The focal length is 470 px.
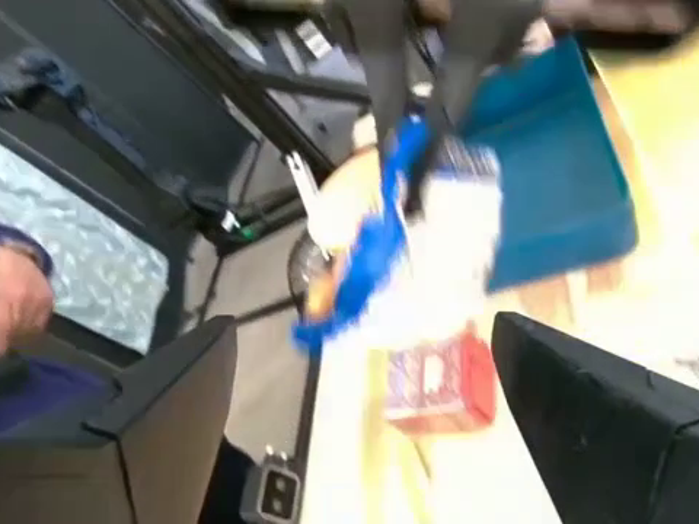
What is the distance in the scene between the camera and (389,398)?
0.403 meters

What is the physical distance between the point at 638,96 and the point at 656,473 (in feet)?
1.709

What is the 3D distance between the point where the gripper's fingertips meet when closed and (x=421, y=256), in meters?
0.077

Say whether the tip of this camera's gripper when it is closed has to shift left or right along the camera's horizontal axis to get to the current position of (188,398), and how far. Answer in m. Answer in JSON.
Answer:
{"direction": "left", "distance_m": 0.033}

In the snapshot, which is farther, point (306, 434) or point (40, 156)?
point (40, 156)

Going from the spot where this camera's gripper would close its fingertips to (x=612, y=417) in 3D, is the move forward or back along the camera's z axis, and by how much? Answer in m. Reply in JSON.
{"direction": "back", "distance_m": 0.034}

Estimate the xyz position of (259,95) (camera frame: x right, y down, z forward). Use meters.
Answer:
(-0.114, -0.211, 0.593)

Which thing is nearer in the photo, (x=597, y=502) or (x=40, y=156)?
(x=597, y=502)

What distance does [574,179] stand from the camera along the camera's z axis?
1.547ft

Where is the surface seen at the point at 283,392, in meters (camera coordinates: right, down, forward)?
(-0.262, 0.510, 1.851)

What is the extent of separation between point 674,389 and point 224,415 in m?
0.080

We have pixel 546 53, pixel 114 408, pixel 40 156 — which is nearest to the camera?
pixel 114 408

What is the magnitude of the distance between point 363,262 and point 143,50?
11.461ft

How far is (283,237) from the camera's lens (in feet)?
8.534

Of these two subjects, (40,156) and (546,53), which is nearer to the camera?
(546,53)

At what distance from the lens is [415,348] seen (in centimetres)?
41.7

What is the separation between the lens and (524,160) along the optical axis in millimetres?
529

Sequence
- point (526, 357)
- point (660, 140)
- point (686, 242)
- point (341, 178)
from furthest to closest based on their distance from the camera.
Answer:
point (341, 178) > point (660, 140) > point (686, 242) > point (526, 357)

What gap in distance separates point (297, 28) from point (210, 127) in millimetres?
3389

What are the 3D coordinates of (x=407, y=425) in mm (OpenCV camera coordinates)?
(48, 137, 400)

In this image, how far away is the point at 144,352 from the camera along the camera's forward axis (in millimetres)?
2316

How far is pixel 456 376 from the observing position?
0.373m

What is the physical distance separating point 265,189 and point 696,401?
3.042m

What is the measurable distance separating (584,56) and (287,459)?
1.751ft

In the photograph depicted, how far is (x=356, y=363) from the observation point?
20.14 inches

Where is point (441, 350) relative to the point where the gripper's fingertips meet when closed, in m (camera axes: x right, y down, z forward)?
(0.070, 0.055, 0.288)

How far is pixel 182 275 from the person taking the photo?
2930 mm
